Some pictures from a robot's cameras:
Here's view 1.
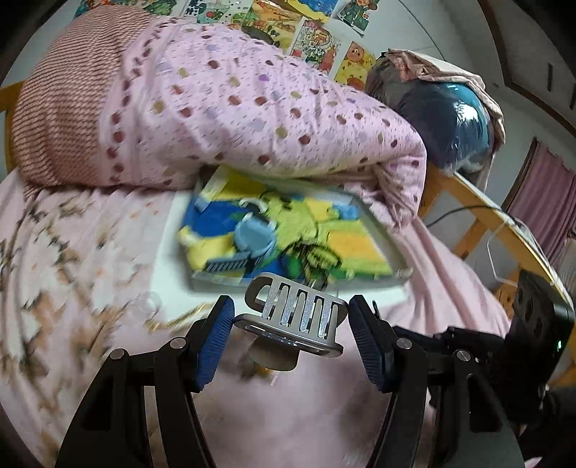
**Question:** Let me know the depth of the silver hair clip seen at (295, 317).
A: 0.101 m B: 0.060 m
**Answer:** A

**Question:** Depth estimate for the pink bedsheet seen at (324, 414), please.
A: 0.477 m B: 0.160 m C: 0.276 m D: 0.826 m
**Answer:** B

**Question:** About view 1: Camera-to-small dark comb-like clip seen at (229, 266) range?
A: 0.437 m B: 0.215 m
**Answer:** B

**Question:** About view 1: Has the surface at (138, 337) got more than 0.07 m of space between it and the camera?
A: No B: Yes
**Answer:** B

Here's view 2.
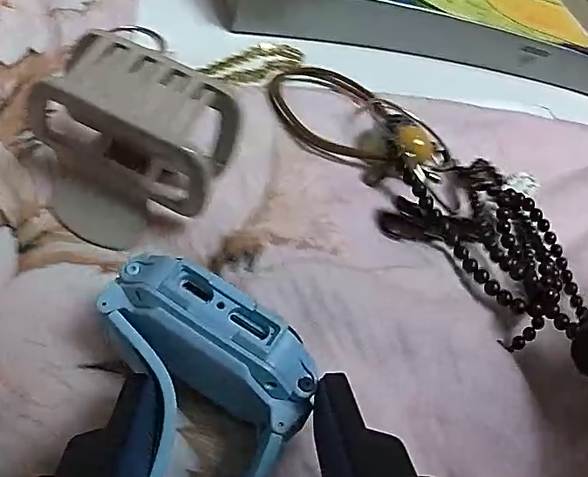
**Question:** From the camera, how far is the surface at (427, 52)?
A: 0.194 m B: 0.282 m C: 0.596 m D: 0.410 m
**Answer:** B

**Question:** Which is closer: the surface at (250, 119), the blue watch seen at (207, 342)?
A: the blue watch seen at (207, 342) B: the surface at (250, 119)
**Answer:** A

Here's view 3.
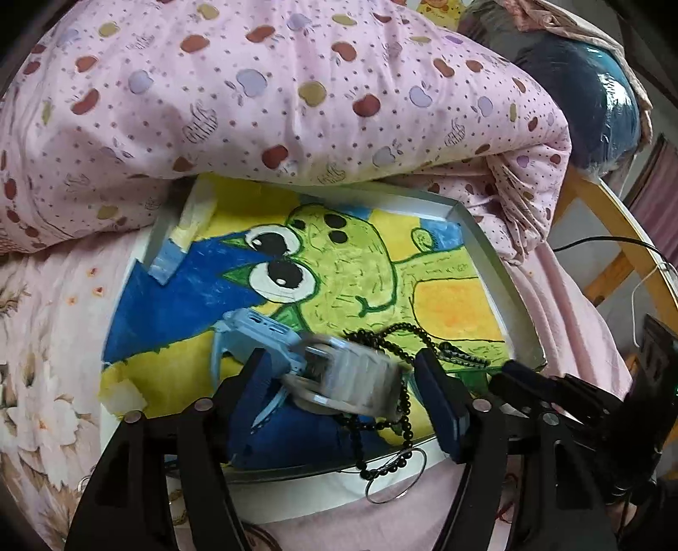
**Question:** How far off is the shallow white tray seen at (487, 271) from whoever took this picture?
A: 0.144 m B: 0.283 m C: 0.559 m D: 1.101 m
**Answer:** B

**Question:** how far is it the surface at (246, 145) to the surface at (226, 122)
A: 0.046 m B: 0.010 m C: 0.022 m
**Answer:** C

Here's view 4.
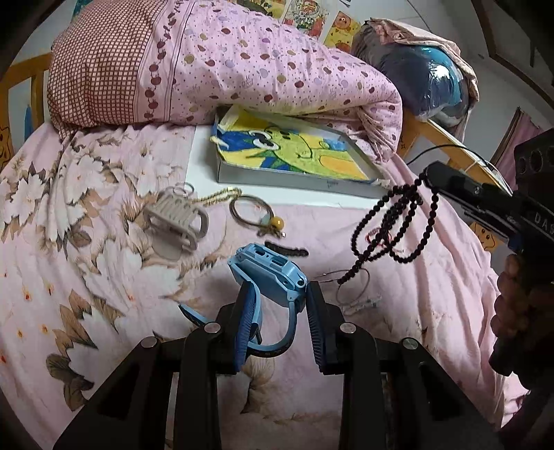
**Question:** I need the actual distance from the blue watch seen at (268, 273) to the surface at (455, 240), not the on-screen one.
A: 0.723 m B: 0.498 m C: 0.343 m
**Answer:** B

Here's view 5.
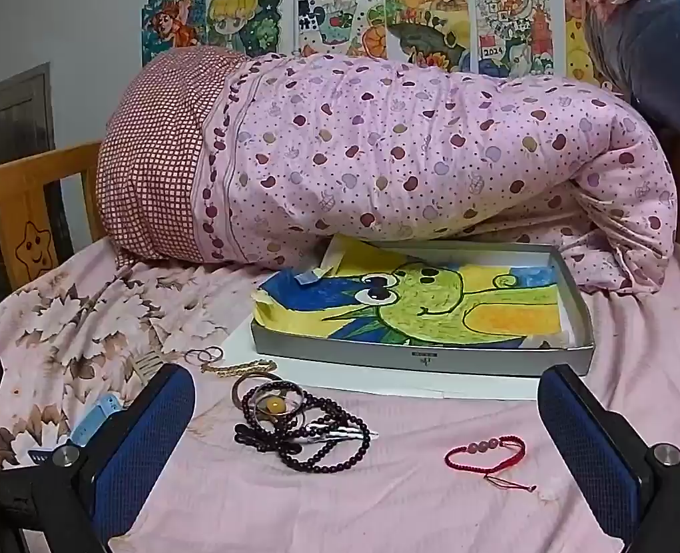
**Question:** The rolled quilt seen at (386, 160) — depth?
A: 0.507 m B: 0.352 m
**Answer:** A

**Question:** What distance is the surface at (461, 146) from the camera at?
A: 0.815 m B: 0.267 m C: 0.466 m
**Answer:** C

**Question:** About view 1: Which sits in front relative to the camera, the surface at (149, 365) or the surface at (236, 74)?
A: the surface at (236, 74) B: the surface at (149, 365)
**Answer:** B

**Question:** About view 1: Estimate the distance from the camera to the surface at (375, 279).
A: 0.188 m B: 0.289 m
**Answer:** B

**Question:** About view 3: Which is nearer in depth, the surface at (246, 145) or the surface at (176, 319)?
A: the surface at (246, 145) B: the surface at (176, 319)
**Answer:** A

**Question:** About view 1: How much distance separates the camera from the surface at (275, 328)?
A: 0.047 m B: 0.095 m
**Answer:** B

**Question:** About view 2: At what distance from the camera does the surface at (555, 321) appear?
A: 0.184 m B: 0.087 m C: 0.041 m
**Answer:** A

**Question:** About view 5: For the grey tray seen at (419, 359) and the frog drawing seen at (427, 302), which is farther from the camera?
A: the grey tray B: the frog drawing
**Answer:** B

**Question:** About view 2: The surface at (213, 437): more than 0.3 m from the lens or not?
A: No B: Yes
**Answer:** A

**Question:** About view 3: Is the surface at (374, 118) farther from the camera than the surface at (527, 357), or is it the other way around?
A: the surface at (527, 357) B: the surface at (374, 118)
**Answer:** A

